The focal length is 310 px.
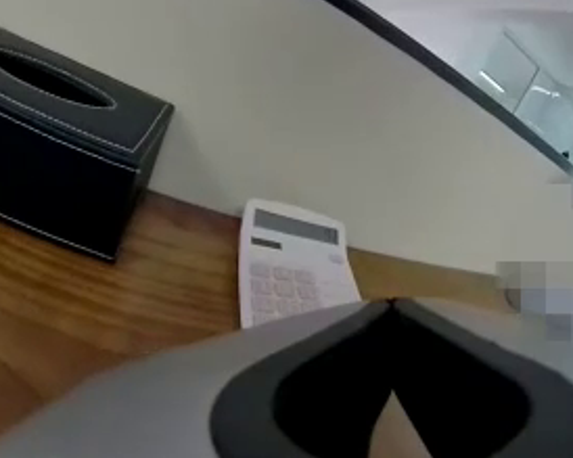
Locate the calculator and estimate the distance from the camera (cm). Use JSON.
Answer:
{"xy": [289, 262], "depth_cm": 31.0}

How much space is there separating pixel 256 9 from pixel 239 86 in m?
0.076

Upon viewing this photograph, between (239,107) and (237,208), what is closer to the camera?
(239,107)

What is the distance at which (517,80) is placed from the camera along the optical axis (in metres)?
2.796

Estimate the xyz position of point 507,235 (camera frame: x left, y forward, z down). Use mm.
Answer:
(-394, 490, 30)

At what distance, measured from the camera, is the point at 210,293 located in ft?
0.902

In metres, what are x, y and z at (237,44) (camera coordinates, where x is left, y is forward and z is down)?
(0.056, 0.275, -0.168)

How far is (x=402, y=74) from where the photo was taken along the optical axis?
30.4cm

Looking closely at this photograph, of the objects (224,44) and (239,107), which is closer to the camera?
(224,44)

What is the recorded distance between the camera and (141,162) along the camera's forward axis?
0.211 meters

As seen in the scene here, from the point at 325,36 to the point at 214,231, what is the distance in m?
0.227

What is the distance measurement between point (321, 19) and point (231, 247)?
24.3 cm

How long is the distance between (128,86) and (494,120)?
442 millimetres

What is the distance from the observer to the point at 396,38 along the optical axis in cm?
28.0

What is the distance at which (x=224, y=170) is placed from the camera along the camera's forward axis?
0.348 metres

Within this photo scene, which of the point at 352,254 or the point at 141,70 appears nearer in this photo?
the point at 141,70

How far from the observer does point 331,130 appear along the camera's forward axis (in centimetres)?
33.5

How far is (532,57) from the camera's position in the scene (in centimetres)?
256.5
